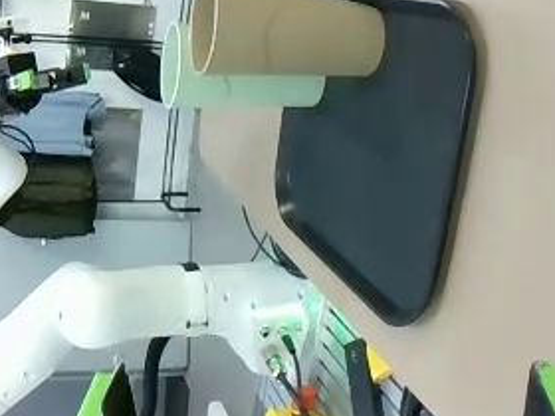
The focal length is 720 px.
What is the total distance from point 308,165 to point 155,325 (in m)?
0.407

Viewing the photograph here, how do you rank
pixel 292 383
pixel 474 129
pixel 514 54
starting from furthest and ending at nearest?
pixel 292 383 → pixel 474 129 → pixel 514 54

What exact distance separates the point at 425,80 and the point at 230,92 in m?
0.218

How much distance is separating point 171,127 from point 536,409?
4.501 metres

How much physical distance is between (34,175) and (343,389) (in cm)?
347.5

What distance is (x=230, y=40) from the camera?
55.6 centimetres

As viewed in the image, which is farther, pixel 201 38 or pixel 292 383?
pixel 292 383

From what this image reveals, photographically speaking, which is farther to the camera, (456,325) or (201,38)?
(201,38)

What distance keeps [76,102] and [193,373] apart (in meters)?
2.031

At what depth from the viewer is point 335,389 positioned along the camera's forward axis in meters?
1.032

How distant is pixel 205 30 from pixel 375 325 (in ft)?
0.987

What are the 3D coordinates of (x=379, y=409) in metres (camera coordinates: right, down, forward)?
(0.131, 0.263, 0.905)

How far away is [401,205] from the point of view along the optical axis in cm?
58.9

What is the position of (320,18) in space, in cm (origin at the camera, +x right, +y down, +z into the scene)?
(3.5, -15.7, 58.3)

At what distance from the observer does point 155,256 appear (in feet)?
15.422

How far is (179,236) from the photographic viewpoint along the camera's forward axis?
472.3 cm

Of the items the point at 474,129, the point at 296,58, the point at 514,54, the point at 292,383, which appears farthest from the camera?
the point at 292,383

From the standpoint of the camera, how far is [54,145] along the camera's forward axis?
164.21 inches

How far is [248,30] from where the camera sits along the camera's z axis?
0.558 metres

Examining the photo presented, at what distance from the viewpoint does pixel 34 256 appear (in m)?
4.416

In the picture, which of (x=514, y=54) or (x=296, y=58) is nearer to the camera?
(x=514, y=54)

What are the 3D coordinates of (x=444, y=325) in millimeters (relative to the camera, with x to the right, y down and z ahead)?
(126, 90, 531)

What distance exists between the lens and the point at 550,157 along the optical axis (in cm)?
42.2
